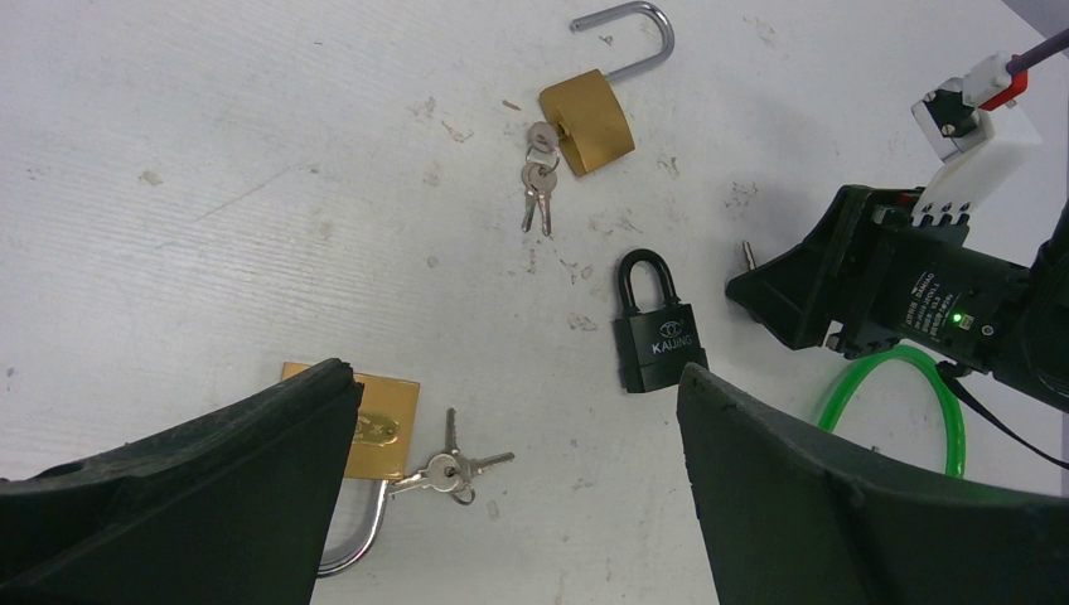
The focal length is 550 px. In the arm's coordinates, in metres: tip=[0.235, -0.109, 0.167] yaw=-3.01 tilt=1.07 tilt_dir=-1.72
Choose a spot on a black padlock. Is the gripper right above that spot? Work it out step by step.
Black padlock: pixel (658, 345)
Going straight down, the gripper lands at: (388, 369)
Gap right in the picture ≈ 0.158 m
Gap up in the picture ≈ 0.015 m
Picture right, in the arm's axes = (cos(yaw), sin(yaw)) = (cos(-3.01), sin(-3.01)) = (-0.991, -0.131)
Picture up, in the arm's axes = (-sin(yaw), cos(yaw)) = (0.131, -0.991)
Move = gap right × picture right + gap up × picture up = 0.158 × (-0.991, -0.131) + 0.015 × (0.131, -0.991) = (-0.155, -0.036) m
Target = tip + move = (0.235, -0.109) + (-0.155, -0.036) = (0.080, -0.145) m
Distance to move = √((-0.155)² + (-0.036)²) = 0.159 m
Lined up (within 0.02 m)? 0.159 ≥ 0.02, so no
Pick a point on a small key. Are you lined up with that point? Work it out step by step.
Small key: pixel (540, 177)
Going straight down, the gripper lands at: (388, 369)
Gap right in the picture ≈ 0.086 m
Gap up in the picture ≈ 0.118 m
Picture right, in the arm's axes = (cos(yaw), sin(yaw)) = (cos(-3.01), sin(-3.01)) = (-0.991, -0.131)
Picture up, in the arm's axes = (-sin(yaw), cos(yaw)) = (0.131, -0.991)
Move = gap right × picture right + gap up × picture up = 0.086 × (-0.991, -0.131) + 0.118 × (0.131, -0.991) = (-0.070, -0.128) m
Target = tip + move = (0.235, -0.109) + (-0.070, -0.128) = (0.165, -0.237) m
Distance to move = √((-0.070)² + (-0.128)²) = 0.146 m
Lined up (within 0.02 m)? 0.146 ≥ 0.02, so no
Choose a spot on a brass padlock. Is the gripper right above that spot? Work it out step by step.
Brass padlock: pixel (580, 106)
Going straight down, the gripper lands at: (388, 369)
Gap right in the picture ≈ 0.105 m
Gap up in the picture ≈ 0.162 m
Picture right, in the arm's axes = (cos(yaw), sin(yaw)) = (cos(-3.01), sin(-3.01)) = (-0.991, -0.131)
Picture up, in the arm's axes = (-sin(yaw), cos(yaw)) = (0.131, -0.991)
Move = gap right × picture right + gap up × picture up = 0.105 × (-0.991, -0.131) + 0.162 × (0.131, -0.991) = (-0.083, -0.174) m
Target = tip + move = (0.235, -0.109) + (-0.083, -0.174) = (0.152, -0.283) m
Distance to move = √((-0.083)² + (-0.174)²) = 0.193 m
Lined up (within 0.02 m)? 0.193 ≥ 0.02, so no
